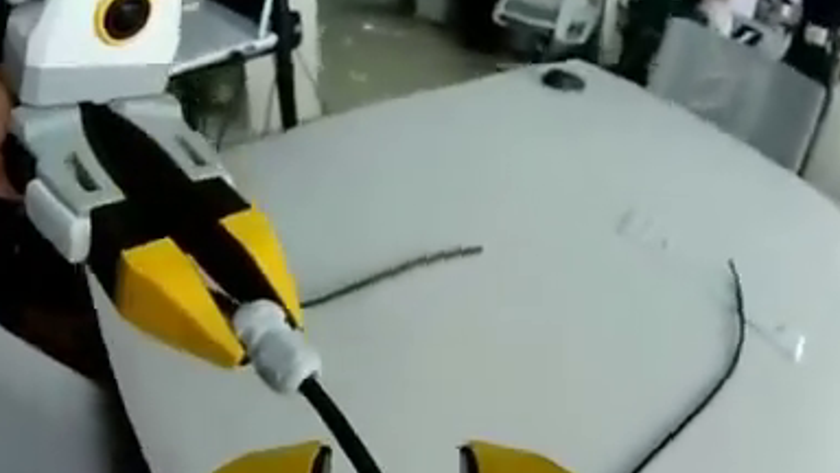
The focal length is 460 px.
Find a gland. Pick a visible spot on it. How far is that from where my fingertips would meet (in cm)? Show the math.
Where the fingertips would meet: at (391, 435), depth ~ 12.5 cm
Gland: at (278, 347), depth ~ 13.9 cm
Ahead = object depth - fingertip depth = 13.9 - 12.5 = 1.4 cm
Right of the fingertips ~ -3.5 cm
Down from the fingertips ~ -2.3 cm
Total distance = sqrt(ahead**2 + right**2 + down**2) = sqrt(1.4**2 + (-3.5)**2 + (-2.3)**2) = 4.4 cm
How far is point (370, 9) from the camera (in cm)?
415.6
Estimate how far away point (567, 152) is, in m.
0.696
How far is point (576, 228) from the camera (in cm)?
54.2
